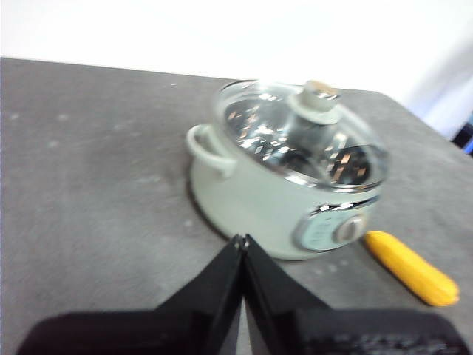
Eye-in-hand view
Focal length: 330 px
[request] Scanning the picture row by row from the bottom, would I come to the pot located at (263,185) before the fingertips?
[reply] No.
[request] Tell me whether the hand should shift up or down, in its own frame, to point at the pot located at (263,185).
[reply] The gripper should go down.
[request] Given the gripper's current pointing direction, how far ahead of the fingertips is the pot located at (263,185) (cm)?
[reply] About 21.0 centimetres.
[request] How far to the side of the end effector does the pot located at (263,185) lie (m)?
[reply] About 0.022 metres right.
